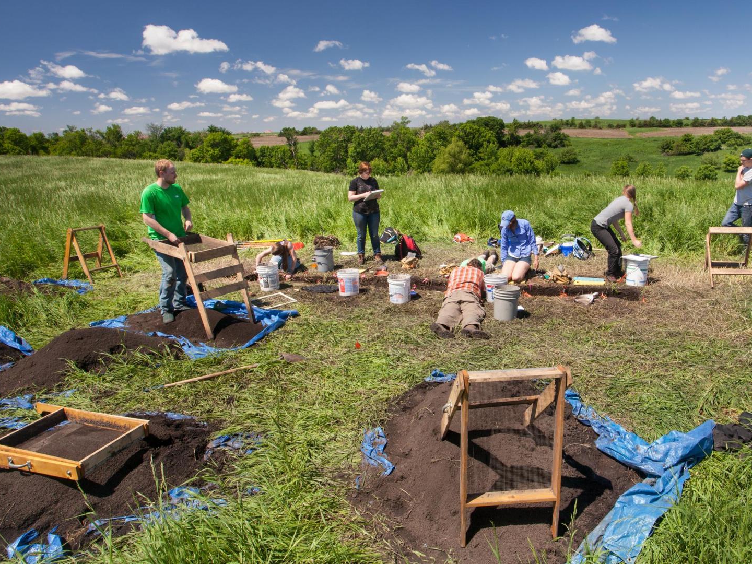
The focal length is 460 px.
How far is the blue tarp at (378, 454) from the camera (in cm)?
319.5
